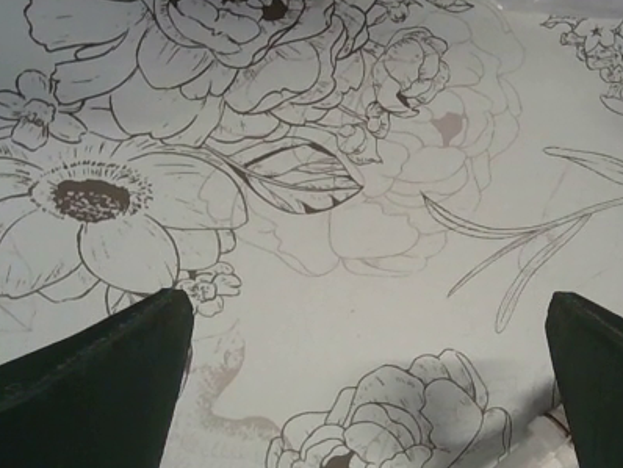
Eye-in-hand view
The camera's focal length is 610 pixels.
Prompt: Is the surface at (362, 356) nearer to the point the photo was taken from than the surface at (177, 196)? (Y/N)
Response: N.

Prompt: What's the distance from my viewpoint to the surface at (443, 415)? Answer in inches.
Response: 11

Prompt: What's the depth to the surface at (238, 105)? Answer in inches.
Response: 8

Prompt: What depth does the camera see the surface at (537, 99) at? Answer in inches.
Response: 9

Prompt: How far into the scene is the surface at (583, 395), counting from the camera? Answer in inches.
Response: 5

